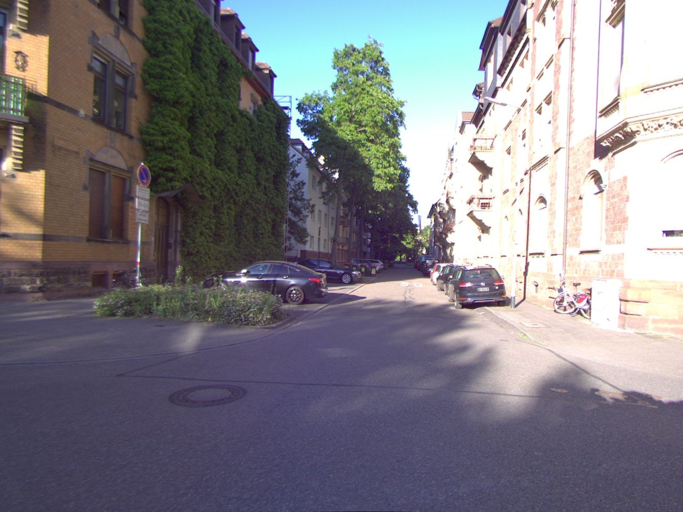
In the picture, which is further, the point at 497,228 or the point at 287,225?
the point at 287,225

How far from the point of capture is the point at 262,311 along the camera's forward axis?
32.8 feet

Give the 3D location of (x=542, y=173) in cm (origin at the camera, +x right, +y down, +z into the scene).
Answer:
(755, -296, 1535)

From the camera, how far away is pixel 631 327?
915 cm

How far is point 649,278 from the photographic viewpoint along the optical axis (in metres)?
9.05

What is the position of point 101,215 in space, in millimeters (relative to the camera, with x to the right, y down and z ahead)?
(-7661, -1241, 13974)

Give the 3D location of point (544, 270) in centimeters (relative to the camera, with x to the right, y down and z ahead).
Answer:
(707, 49, 1419)

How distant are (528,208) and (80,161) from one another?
15829 mm

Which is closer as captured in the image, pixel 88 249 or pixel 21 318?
pixel 21 318

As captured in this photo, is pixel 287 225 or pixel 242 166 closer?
pixel 242 166

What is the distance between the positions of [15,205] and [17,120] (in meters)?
2.05

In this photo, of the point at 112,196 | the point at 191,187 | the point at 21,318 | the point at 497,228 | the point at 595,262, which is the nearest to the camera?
the point at 21,318

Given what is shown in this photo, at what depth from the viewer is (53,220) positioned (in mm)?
12039

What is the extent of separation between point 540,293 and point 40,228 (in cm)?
1537

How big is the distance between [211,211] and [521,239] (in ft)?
48.4

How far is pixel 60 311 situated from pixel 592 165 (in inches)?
532

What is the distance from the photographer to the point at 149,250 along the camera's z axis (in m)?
17.1

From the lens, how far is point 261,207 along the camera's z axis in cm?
2763

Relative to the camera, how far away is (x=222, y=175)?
21.4m

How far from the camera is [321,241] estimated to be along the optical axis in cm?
5028

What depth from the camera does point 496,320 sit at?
10.7 metres

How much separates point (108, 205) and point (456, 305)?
39.5 ft

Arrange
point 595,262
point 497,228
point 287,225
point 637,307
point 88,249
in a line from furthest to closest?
point 287,225 → point 497,228 → point 88,249 → point 595,262 → point 637,307
